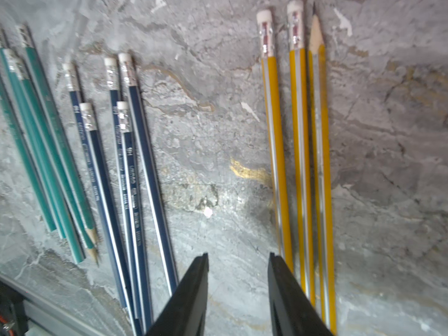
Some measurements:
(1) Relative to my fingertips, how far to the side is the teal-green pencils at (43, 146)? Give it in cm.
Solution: left by 17.7 centimetres
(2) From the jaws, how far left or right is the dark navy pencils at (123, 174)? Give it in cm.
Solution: left by 8.5 centimetres
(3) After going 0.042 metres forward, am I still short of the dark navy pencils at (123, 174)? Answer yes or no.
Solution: yes
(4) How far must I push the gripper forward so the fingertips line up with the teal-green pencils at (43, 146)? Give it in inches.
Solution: approximately 4.0 inches
